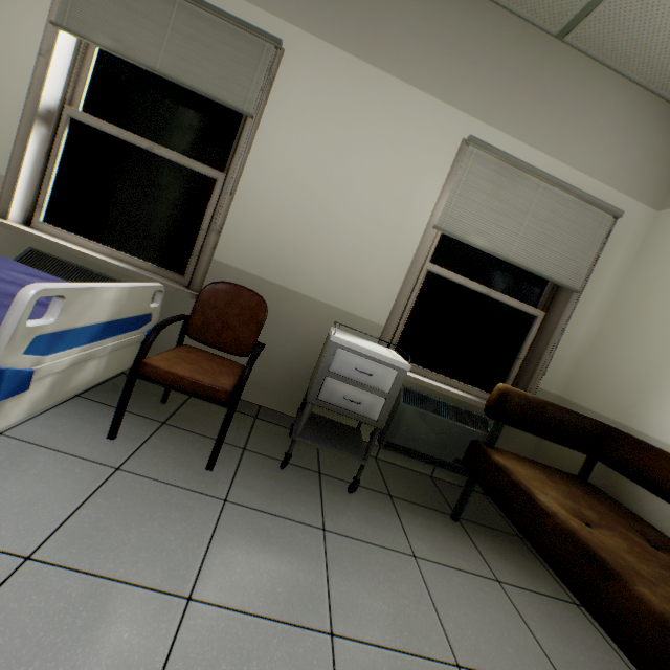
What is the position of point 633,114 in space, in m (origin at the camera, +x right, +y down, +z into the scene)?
(2.20, -1.62, 2.46)

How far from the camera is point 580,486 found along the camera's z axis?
6.87 feet

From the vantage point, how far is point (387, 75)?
2.28m

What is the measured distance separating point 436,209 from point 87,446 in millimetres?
2520

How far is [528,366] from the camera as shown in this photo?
2.76 m

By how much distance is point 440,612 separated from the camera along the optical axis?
4.70 feet

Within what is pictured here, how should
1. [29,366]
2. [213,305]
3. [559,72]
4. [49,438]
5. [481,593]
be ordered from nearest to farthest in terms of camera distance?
[29,366] → [49,438] → [481,593] → [213,305] → [559,72]

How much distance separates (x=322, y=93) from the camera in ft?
7.42

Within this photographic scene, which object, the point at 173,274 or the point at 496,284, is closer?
the point at 173,274

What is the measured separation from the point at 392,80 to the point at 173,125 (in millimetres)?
1558

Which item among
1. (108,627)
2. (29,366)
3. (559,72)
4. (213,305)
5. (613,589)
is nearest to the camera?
(108,627)

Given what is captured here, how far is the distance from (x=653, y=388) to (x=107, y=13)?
4156mm

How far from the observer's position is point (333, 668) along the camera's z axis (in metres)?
1.06

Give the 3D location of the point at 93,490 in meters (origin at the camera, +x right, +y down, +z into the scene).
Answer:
(-0.97, 0.63, 1.35)

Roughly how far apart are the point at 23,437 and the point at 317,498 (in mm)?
1417

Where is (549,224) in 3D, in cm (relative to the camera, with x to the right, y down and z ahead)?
(159, -82, 249)

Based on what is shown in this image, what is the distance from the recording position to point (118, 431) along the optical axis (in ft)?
5.80

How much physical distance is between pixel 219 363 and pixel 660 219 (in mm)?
3366

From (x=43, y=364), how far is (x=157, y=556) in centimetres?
77

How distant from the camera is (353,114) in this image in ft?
7.54

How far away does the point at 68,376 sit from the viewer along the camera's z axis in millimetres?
1275

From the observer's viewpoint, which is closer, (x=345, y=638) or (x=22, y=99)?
(x=345, y=638)
